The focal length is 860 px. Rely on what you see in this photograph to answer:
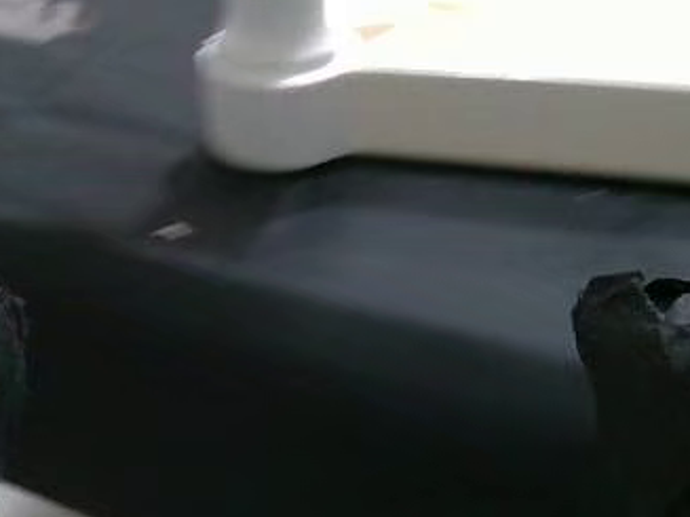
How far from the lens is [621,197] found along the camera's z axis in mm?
290

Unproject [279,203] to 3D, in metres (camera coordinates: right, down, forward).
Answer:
(-0.021, -0.018, 0.280)

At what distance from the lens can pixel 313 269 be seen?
10.08 inches

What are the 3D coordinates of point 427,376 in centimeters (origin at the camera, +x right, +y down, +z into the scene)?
(2.1, 3.1, 23.3)

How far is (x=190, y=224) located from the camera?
0.271 metres

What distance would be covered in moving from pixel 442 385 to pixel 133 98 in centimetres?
18.1

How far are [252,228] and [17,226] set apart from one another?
0.256ft

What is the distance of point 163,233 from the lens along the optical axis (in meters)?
0.269

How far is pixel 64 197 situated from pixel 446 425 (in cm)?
14.7

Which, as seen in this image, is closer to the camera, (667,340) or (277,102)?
(667,340)

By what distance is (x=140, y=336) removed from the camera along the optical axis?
0.249 metres

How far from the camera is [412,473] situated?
23.5 centimetres

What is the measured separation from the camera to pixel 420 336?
242 millimetres

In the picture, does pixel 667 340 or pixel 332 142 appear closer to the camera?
pixel 667 340

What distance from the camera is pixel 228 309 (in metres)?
0.249

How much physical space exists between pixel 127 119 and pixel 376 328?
0.143 metres

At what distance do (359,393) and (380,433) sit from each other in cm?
1.2

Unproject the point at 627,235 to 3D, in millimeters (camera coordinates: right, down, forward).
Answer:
(85, -7, 273)

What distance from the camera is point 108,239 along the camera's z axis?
0.267m

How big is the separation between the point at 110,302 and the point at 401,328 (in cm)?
8.6

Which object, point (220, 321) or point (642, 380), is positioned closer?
point (642, 380)
